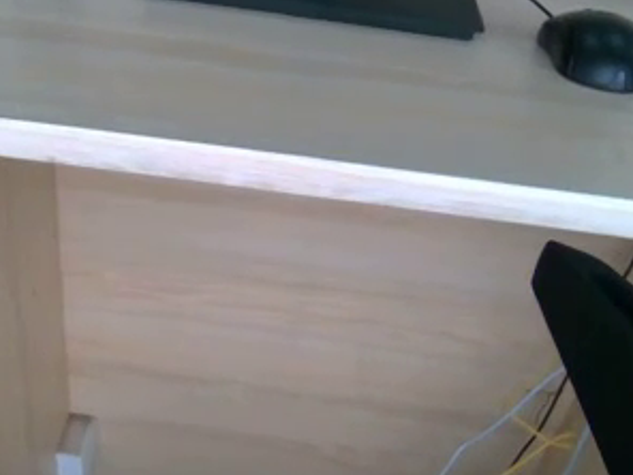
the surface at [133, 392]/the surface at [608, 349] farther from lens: the surface at [133, 392]
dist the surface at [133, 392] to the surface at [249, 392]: 16.7 cm
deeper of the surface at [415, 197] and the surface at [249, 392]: the surface at [249, 392]
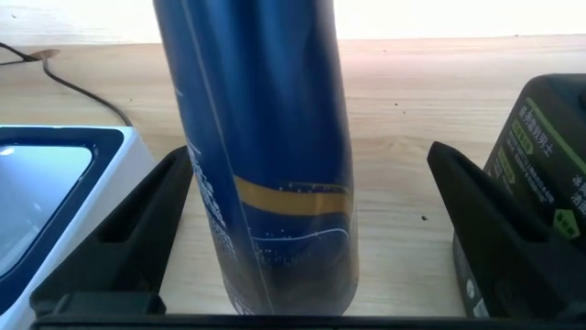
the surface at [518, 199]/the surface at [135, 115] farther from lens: the surface at [135, 115]
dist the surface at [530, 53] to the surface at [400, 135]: 18.6 cm
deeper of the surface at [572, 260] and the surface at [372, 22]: the surface at [372, 22]
